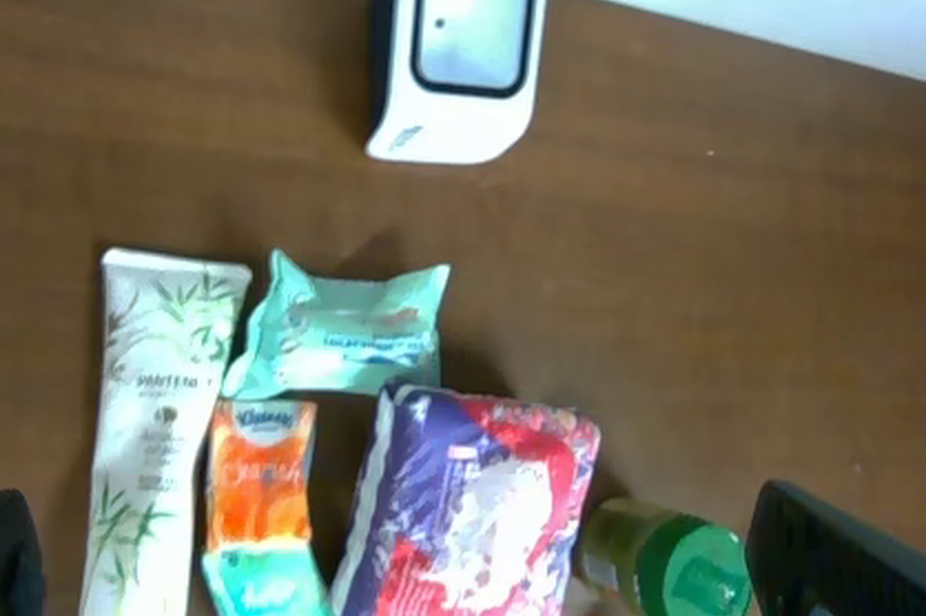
side shift to align with the green bottle:
right 0.146 m
gripper advance to level with the green bottle:
0.218 m
Up or down in image to aim the fingers at the green bottle:
down
